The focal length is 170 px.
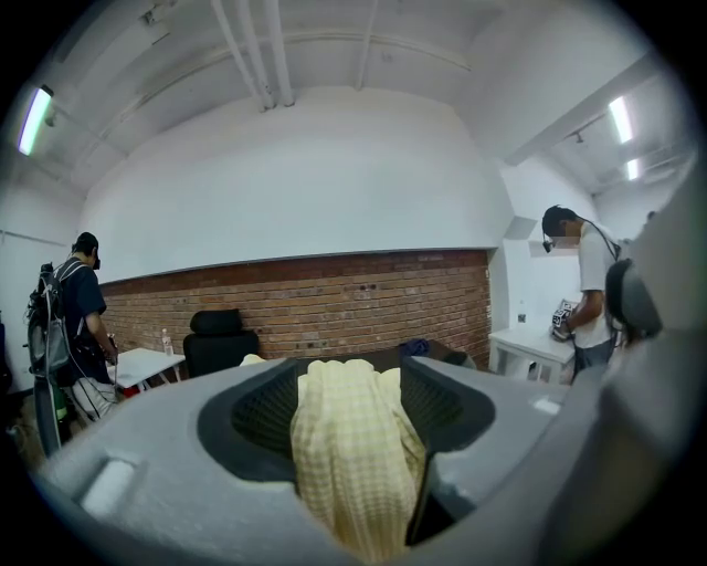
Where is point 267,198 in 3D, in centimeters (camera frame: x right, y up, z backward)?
(-55.7, 53.7, -95.1)

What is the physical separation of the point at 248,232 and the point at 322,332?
814 mm

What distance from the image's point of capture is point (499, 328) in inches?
45.38

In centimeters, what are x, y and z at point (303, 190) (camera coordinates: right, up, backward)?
(-32.4, 58.3, -97.5)

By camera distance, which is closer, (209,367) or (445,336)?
(209,367)

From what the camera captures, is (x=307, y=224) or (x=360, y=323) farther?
(x=360, y=323)

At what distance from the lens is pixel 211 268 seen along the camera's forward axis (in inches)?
39.48

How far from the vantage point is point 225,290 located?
1.027m

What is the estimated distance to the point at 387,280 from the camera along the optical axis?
1.148 m

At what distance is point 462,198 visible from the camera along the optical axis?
109.9cm

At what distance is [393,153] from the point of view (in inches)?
41.25

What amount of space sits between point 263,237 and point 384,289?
0.868 meters

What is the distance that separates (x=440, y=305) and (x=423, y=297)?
0.161m

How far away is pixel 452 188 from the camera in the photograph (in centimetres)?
109.2

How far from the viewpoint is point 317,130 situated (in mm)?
993

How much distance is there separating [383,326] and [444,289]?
1.830 feet

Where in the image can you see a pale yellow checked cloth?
(347, 453)

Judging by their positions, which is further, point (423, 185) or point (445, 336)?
point (445, 336)
